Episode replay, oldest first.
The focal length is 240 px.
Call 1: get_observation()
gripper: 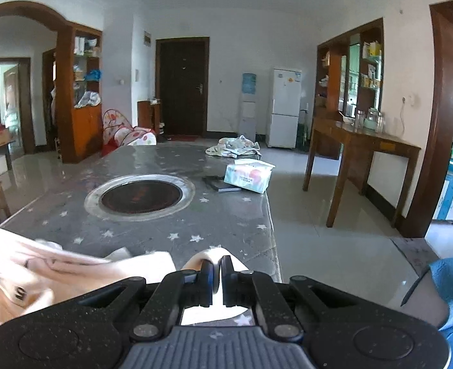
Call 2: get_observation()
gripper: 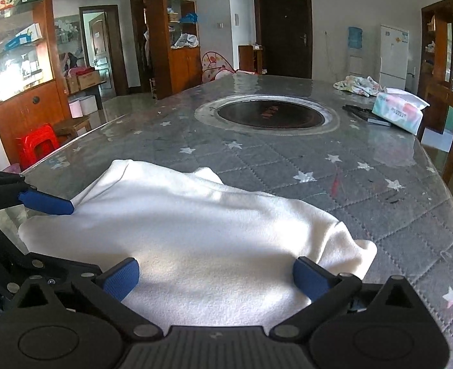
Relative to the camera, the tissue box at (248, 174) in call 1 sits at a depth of 2.2 feet.
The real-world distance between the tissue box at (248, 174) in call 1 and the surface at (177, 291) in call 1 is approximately 2.0 feet.
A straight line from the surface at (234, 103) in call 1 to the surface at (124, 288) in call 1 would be 14.9 feet long.
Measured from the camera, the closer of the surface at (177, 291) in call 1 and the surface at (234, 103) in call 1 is the surface at (177, 291) in call 1.
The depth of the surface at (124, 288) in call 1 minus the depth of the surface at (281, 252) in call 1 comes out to -4.7 feet.
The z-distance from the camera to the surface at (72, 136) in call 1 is 9.6 feet.
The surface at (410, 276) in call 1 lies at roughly 3.9 feet from the camera.
